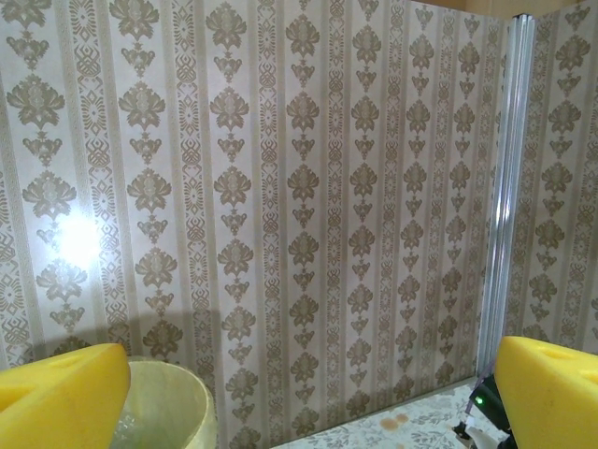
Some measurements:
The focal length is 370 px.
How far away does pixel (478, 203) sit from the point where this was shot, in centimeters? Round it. That's 93 cm.
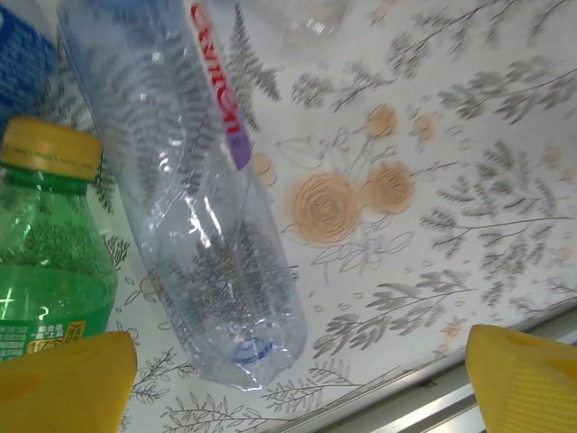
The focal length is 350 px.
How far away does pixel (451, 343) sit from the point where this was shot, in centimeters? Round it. That's 22 cm.
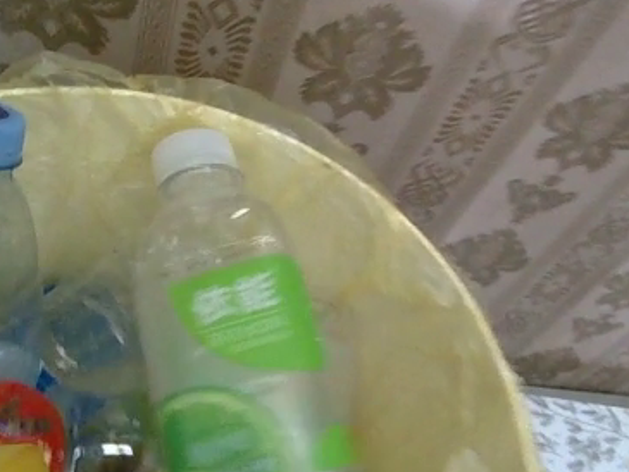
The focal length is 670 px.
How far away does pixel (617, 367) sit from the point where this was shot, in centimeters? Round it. That's 62 cm.
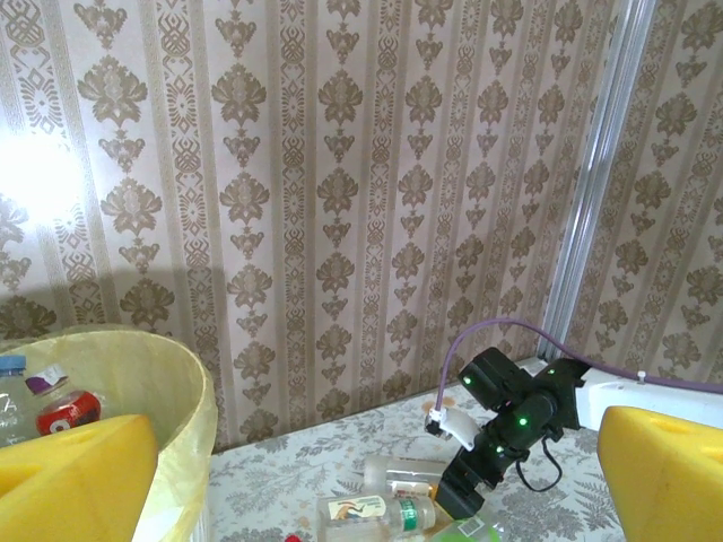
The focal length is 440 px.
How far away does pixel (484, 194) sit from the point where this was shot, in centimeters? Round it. That's 81 cm.
